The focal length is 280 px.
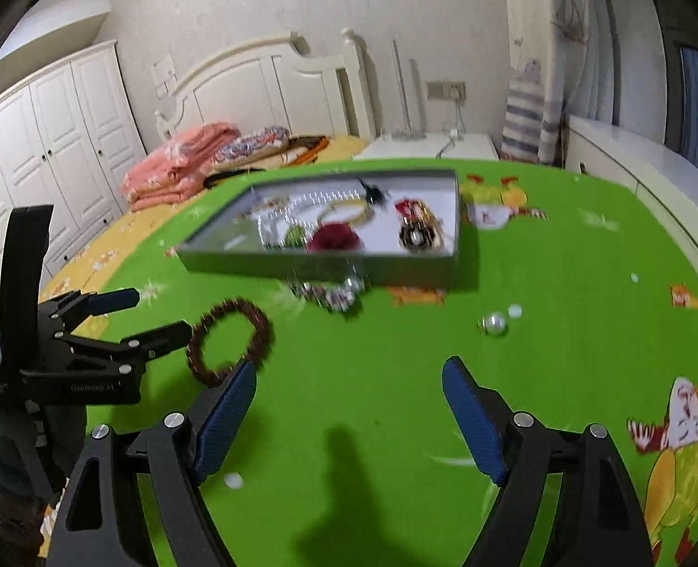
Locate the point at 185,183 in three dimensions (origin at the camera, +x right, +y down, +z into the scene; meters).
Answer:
(-0.798, -0.493, 1.165)

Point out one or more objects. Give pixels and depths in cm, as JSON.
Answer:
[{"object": "earring", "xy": [494, 324], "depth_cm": 16.1}]

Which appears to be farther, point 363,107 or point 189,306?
point 363,107

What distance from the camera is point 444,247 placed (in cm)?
23.6

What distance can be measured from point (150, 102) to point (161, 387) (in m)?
2.406

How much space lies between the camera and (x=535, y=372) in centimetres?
13.6

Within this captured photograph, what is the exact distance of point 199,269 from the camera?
0.287 metres

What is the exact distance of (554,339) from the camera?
0.148 metres

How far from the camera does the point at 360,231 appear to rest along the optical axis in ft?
0.920

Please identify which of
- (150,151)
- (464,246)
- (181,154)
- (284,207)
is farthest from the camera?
(150,151)

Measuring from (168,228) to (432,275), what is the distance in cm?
46.3

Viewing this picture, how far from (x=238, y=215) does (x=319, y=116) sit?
1.142 m

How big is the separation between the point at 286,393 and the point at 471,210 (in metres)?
0.252

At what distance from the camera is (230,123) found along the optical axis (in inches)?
54.81

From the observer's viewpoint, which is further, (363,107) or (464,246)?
(363,107)

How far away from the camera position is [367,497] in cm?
11.0

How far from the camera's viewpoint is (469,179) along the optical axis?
1.107 ft

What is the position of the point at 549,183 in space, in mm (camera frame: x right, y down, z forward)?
(279, -142, 306)
